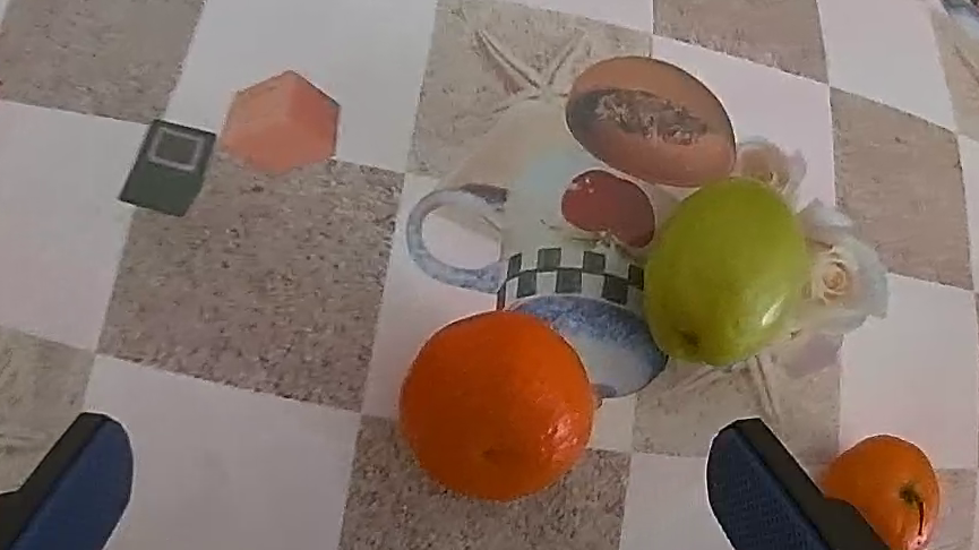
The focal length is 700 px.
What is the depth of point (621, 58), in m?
0.199
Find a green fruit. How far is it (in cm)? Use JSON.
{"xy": [731, 258], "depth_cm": 14.4}
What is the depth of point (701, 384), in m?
0.168
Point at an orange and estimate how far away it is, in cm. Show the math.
Pixel: (499, 406)
Opposite edges: (416, 458), (577, 354)
Size in the image = sqrt((577 - 416)^2 + (458 - 354)^2) = 192 px
Physical size ≈ 3.8 cm
Distance from the camera = focal length * physical size / size in the image = 700 * 3.8 / 192 = 13.9 cm
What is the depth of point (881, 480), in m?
0.135
